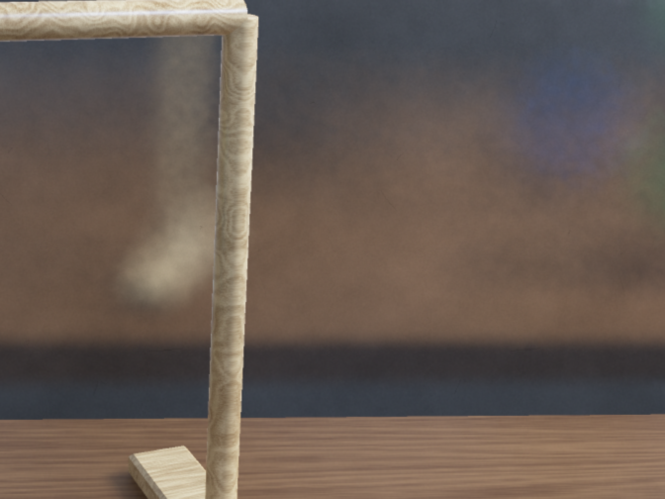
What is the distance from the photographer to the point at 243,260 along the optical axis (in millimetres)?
565

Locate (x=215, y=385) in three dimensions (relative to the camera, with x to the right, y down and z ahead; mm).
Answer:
(-50, 58, 581)

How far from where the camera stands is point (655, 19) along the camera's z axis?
0.764 m

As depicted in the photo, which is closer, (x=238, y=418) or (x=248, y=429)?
(x=238, y=418)

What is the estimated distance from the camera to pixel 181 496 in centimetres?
63.2

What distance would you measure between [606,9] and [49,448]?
14.91 inches

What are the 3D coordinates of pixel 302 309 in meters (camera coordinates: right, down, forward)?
(-0.017, 0.034, 0.787)

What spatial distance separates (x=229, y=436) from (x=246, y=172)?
0.116 meters

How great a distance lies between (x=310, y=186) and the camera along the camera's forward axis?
30.08 inches

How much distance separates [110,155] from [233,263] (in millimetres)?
203

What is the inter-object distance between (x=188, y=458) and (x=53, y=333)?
5.66 inches

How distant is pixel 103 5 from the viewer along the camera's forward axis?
1.663 ft

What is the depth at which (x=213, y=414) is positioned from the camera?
0.586 meters

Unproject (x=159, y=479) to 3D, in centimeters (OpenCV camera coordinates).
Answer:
(-8.1, 10.8, 64.6)

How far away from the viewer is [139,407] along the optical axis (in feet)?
2.596

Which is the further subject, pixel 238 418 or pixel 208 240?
pixel 208 240

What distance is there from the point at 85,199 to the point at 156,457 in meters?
0.159

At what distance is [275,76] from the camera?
741 millimetres

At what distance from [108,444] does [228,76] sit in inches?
9.66

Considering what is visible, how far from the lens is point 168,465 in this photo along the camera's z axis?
0.659 metres

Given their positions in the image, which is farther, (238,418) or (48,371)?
(48,371)
